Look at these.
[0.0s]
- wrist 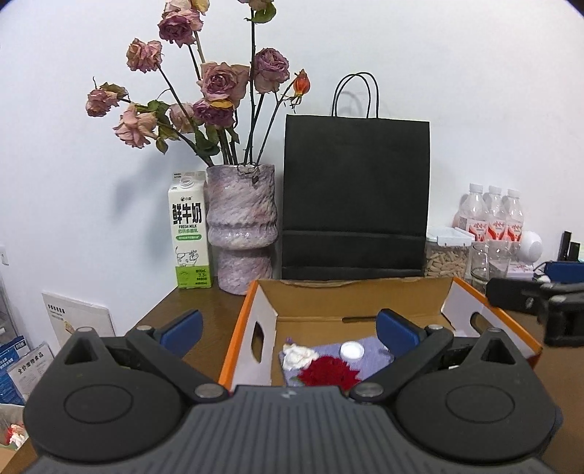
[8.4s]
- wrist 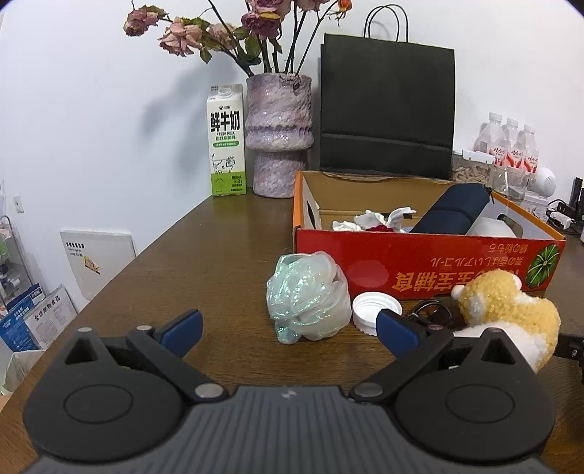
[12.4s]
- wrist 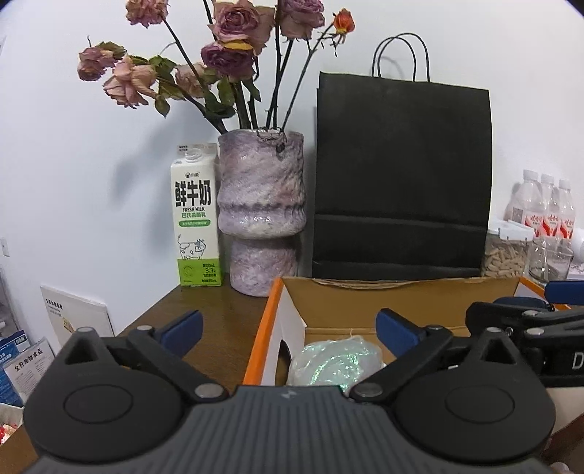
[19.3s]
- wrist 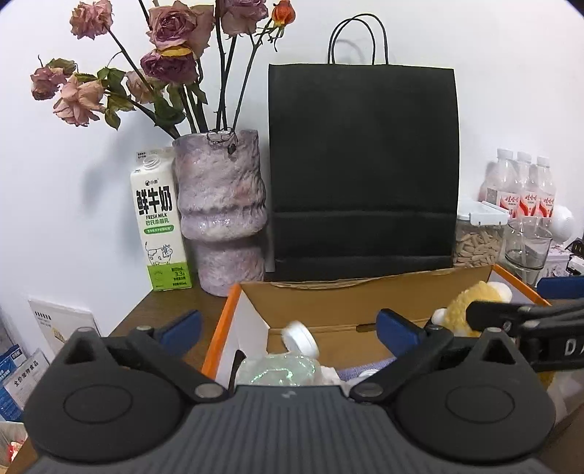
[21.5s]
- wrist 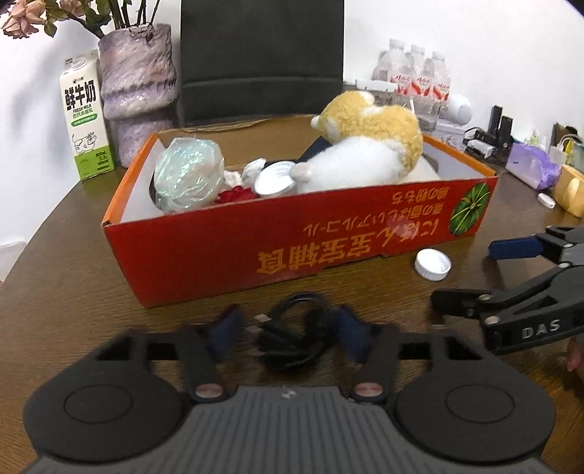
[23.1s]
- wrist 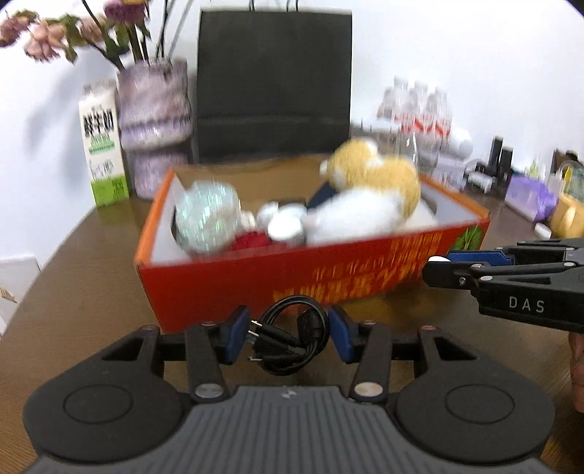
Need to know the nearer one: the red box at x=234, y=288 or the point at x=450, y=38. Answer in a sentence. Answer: I'd say the red box at x=234, y=288.
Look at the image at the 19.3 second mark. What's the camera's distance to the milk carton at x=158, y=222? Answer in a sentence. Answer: It's about 397 millimetres away.
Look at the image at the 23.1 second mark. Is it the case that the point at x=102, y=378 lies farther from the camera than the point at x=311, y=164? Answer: Nope
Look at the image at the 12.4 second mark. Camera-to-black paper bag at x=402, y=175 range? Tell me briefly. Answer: Approximately 337 millimetres.
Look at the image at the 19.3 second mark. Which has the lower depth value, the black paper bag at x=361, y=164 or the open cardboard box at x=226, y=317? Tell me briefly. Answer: The open cardboard box, I think.
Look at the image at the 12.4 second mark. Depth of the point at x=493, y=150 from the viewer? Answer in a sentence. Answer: I'd say 388 millimetres.
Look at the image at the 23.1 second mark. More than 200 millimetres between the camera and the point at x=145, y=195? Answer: Yep
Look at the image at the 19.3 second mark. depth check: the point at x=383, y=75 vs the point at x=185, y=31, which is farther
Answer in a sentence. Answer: It would be the point at x=383, y=75.
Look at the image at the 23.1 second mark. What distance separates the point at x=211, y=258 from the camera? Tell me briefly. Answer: Maybe 166 millimetres.
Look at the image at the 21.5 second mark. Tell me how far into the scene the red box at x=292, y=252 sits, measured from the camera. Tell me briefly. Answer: 178 millimetres.
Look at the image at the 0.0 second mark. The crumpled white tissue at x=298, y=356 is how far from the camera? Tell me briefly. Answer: Maybe 293 millimetres.
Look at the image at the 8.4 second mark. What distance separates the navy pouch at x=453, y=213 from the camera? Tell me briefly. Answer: 278 millimetres.
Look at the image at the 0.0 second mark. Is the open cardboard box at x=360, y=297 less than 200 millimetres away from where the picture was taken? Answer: Nope
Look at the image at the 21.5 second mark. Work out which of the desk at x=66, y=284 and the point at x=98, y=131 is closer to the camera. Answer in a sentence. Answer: The desk at x=66, y=284 is in front.
